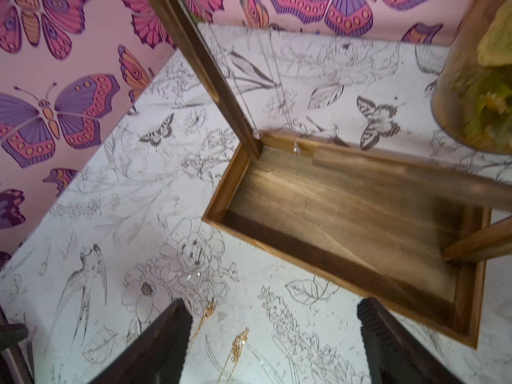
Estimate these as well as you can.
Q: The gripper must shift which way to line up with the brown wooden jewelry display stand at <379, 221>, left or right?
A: right
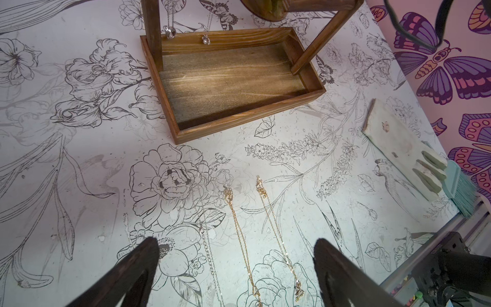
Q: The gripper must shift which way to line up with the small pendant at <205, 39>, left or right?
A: left
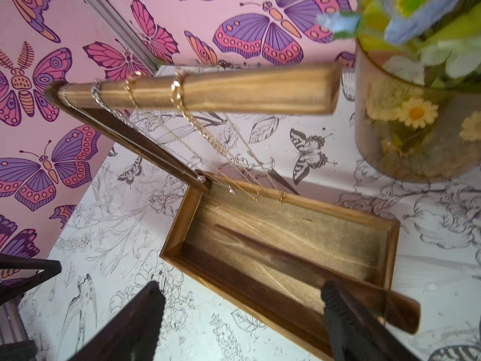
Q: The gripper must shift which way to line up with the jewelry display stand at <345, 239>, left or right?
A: right
